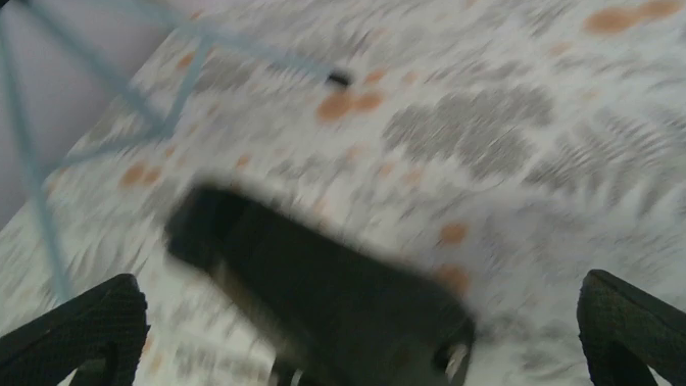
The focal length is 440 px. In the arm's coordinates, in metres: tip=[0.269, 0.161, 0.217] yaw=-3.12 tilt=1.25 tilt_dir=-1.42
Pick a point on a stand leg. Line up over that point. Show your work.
Stand leg: at (34, 177)
Spot straight below the gripper: below the picture
Gap right in the picture ≈ -0.357 m
Gap up in the picture ≈ 0.211 m
Picture right, in the arm's axes = (cos(yaw), sin(yaw)) = (cos(-3.12), sin(-3.12)) = (-1.000, -0.022)
Picture up, in the arm's axes = (-sin(yaw), cos(yaw)) = (0.022, -1.000)
Move = gap right × picture right + gap up × picture up = -0.357 × (-1.000, -0.022) + 0.211 × (0.022, -1.000) = (0.362, -0.203) m
New position = tip + move = (0.269, 0.161) + (0.362, -0.203) = (0.631, -0.042) m
Length of the move = √(0.362² + (-0.203)²) = 0.415 m
Already lined up (within 0.02 m)? 0.415 ≥ 0.02, so no
